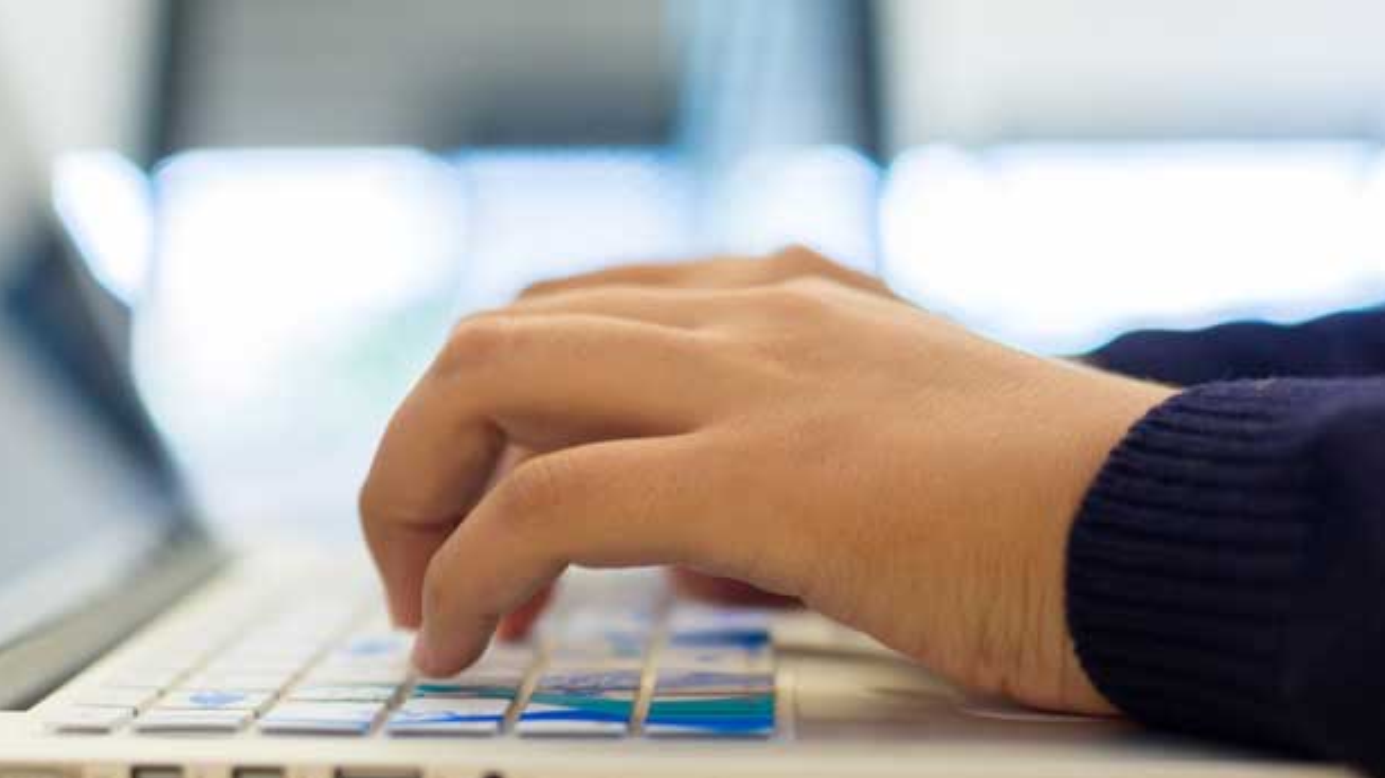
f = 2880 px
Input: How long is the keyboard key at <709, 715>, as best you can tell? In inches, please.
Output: 0.7
